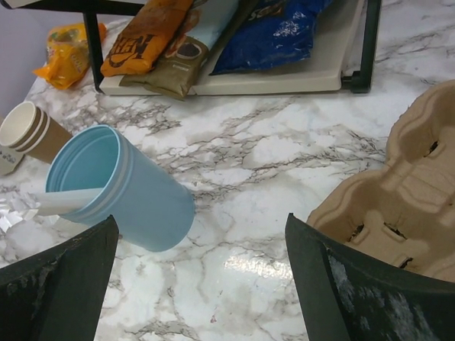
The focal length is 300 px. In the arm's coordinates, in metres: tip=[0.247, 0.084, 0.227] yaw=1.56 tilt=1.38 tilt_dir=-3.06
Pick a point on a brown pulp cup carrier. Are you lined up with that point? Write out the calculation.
Brown pulp cup carrier: pixel (391, 213)
Where the gripper would land if lowered straight down: (292, 288)
Gap right in the image: about 0.105 m
Gap up in the image: about 0.046 m
Image right, in the arm's axes = (cos(yaw), sin(yaw)) = (cos(1.56), sin(1.56)) = (0.011, 1.000)
Image up, in the arm's axes = (-sin(yaw), cos(yaw)) = (-1.000, 0.011)
Move = gap right * image right + gap up * image up = 0.105 * (0.011, 1.000) + 0.046 * (-1.000, 0.011) = (-0.045, 0.106) m
New position = tip + move = (0.247, 0.084) + (-0.045, 0.106) = (0.202, 0.190) m
Distance to move = sqrt((-0.045)^2 + 0.106^2) = 0.115 m
Lined up (within 0.02 m)? 0.115 >= 0.02, so no
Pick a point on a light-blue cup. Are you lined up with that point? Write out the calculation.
Light-blue cup: pixel (152, 207)
Where the gripper would land if lowered straight down: (292, 288)
Gap right in the image: about -0.132 m
Gap up in the image: about 0.087 m
Image right, in the arm's axes = (cos(yaw), sin(yaw)) = (cos(1.56), sin(1.56)) = (0.011, 1.000)
Image up, in the arm's axes = (-sin(yaw), cos(yaw)) = (-1.000, 0.011)
Move = gap right * image right + gap up * image up = -0.132 * (0.011, 1.000) + 0.087 * (-1.000, 0.011) = (-0.088, -0.131) m
New position = tip + move = (0.247, 0.084) + (-0.088, -0.131) = (0.159, -0.047) m
Distance to move = sqrt((-0.088)^2 + (-0.131)^2) = 0.158 m
Lined up (within 0.02 m)? 0.158 >= 0.02, so no
